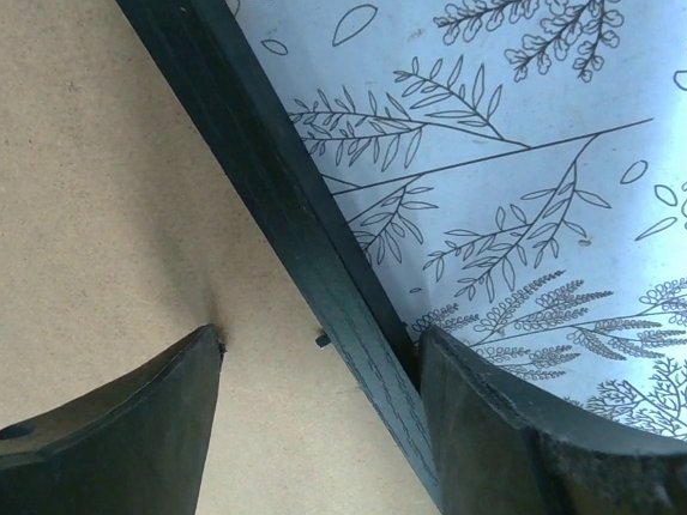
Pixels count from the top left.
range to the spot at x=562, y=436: 7.0cm.
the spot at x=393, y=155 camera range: 12.5cm.
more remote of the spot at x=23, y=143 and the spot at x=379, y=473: The spot at x=379, y=473.
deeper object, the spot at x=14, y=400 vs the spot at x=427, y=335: The spot at x=14, y=400.
